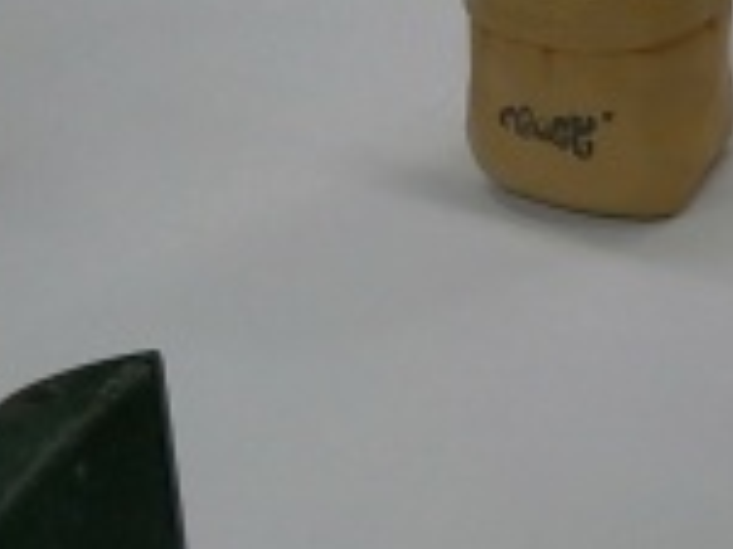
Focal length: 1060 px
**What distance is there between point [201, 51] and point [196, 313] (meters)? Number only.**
0.192

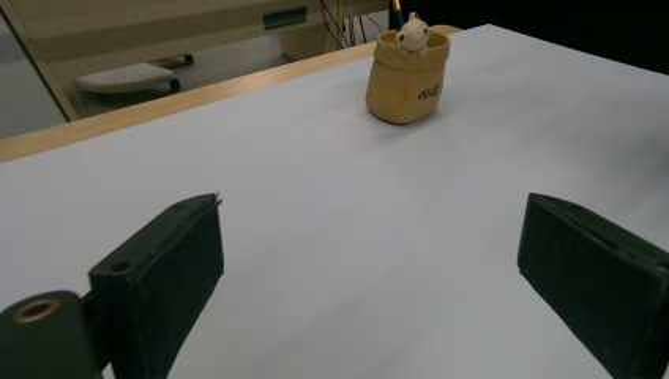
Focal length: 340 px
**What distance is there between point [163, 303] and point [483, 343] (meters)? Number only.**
0.179

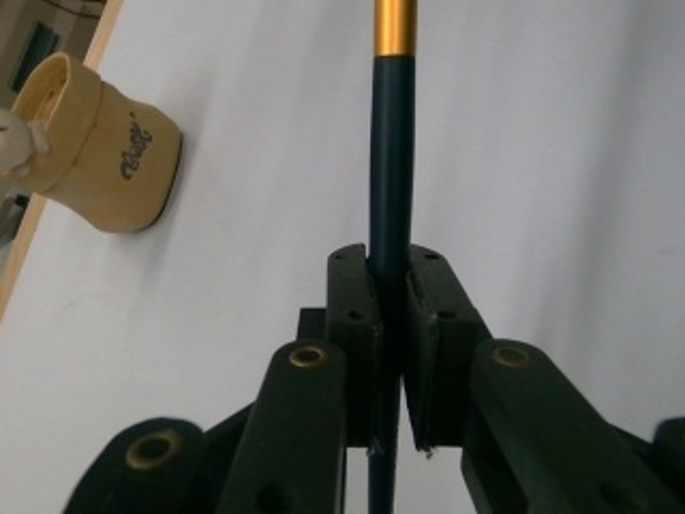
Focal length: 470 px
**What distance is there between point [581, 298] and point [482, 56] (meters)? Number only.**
0.108

